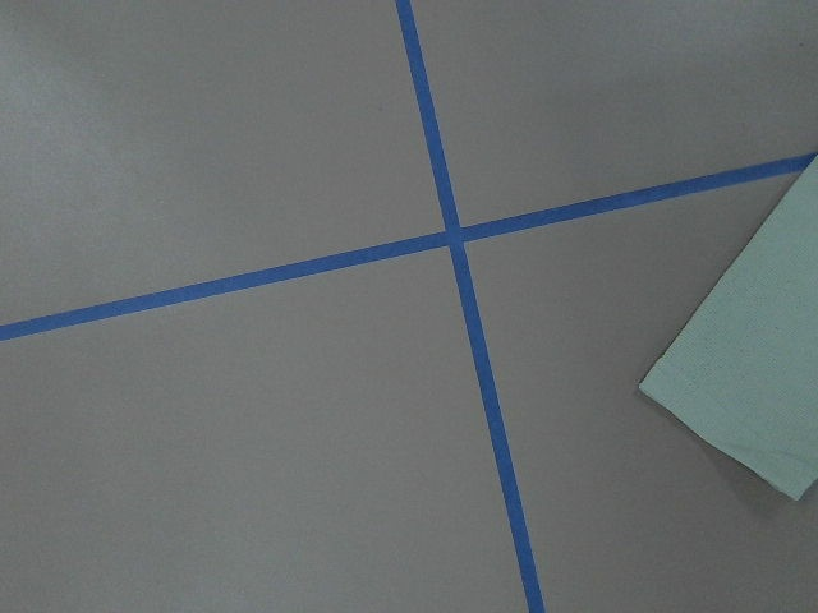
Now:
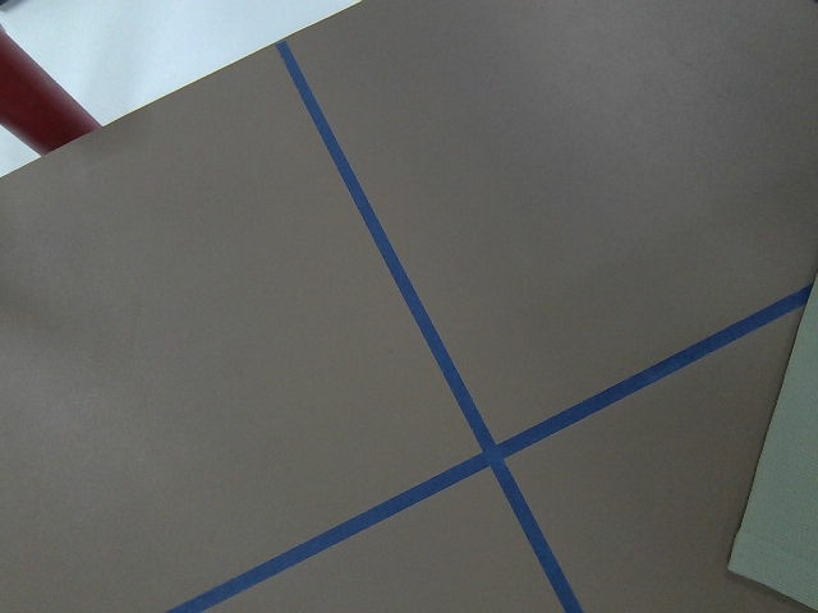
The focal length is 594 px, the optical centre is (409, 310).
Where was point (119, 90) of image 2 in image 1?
out of view
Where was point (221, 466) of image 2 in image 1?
[183, 182]
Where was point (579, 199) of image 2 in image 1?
[620, 0]
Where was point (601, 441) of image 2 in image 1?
[562, 248]
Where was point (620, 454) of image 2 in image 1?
[576, 264]
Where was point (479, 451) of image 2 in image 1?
[442, 230]
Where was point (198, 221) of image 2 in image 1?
out of view
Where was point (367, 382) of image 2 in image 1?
[349, 135]
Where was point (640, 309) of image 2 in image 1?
[643, 132]
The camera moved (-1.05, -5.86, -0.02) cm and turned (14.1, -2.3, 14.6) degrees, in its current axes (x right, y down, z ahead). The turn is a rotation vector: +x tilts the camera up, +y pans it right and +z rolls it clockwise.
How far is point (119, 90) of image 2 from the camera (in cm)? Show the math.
Match in image 1: out of view, so can't triangulate
Estimated depth ≈ 67.9 cm
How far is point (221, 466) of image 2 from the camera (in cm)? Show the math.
Match in image 1: (183, 182)
Lens distortion: small
Without the rotation = (183, 182) rotated by (-14.1, 2.3, -14.6) degrees = (206, 386)
Disparity in y = 386 − 466 = -80 px
Pixels from centre = 386 − 310 = 76 px
Depth = (focal length × move down − pixels from centre × move ahead) / disparity = (594 × (-5.86) − 76 × (-0.02)) / (-80) = (-3480.84 − (-1.52)) / (-80) = -3479.32 / (-80) = 43.5 cm
